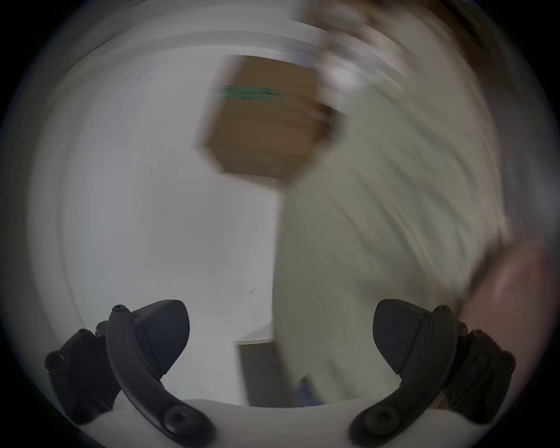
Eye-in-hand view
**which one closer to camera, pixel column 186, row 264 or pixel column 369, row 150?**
Pixel column 369, row 150 is the nearer one.

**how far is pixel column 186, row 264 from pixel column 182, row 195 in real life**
Around 21.2 in.

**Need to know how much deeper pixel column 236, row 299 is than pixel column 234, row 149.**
It's 27.2 in farther away.

